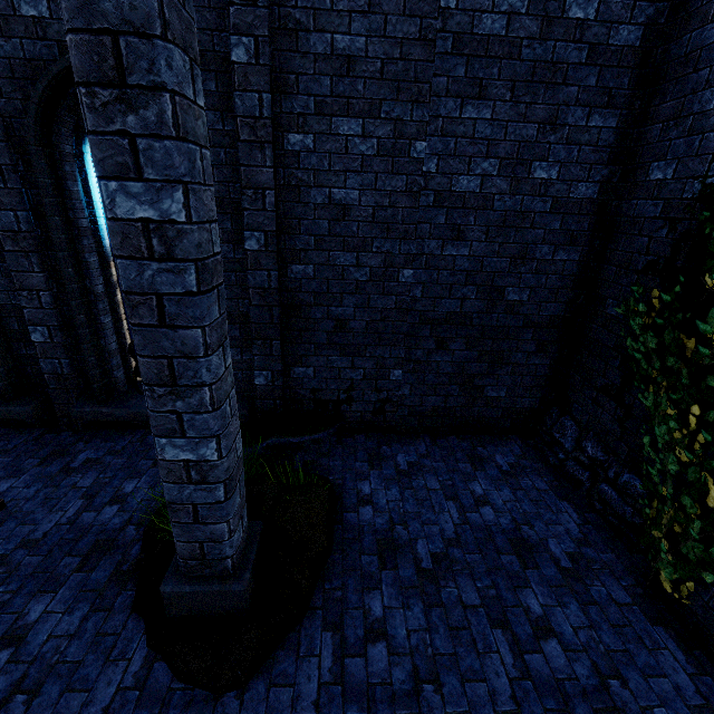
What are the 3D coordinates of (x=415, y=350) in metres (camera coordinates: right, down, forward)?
(0.87, -0.09, 5.30)

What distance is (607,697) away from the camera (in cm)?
276

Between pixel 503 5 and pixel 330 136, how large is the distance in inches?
87.9

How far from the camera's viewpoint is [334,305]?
16.4 ft

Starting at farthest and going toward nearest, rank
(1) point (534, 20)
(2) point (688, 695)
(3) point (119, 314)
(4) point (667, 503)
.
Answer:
(3) point (119, 314), (1) point (534, 20), (4) point (667, 503), (2) point (688, 695)

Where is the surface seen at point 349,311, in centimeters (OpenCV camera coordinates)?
(-10, -64, 503)

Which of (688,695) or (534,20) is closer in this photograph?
(688,695)

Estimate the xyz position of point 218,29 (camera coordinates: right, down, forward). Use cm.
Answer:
(-147, -346, 378)

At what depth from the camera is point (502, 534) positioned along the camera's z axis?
4109 millimetres

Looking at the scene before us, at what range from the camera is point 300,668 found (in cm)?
284

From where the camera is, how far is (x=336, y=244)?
4672 millimetres

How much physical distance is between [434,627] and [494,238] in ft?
14.5

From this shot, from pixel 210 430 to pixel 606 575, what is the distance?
4.20m

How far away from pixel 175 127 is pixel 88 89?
39cm

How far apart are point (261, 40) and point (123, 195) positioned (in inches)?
125

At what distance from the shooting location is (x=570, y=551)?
3.95m

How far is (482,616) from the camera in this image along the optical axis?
10.7 ft

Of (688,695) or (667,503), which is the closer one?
(688,695)

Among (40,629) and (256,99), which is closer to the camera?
(40,629)

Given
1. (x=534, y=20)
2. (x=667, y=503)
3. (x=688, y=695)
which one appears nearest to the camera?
(x=688, y=695)

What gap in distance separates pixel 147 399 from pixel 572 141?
5307mm

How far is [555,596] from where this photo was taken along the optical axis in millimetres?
3473

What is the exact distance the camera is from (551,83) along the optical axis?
4.08 m
